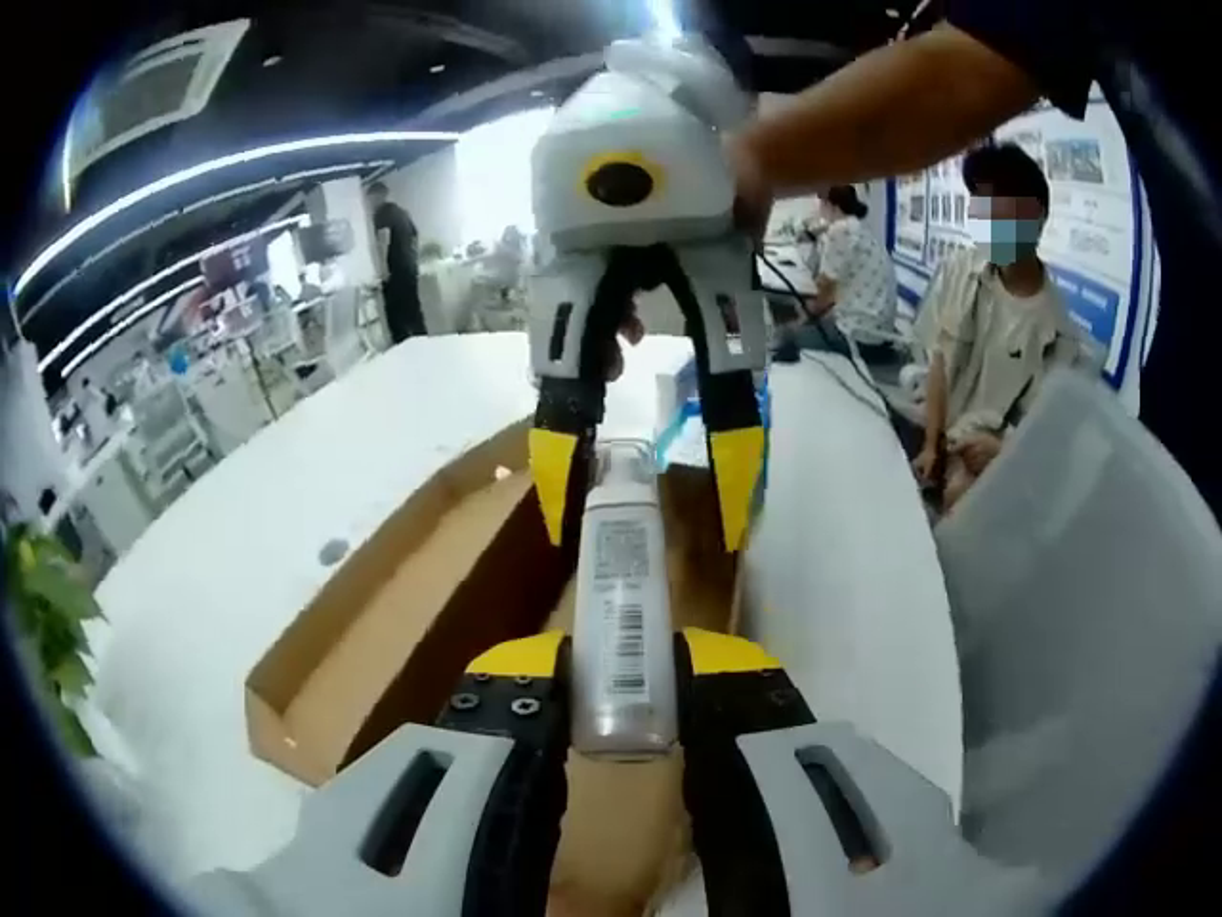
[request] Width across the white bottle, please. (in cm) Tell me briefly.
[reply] 2.6 centimetres or so.
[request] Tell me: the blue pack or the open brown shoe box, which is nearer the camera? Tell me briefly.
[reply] Going with the open brown shoe box.
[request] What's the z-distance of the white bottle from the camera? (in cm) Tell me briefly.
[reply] 10.7 centimetres or so.
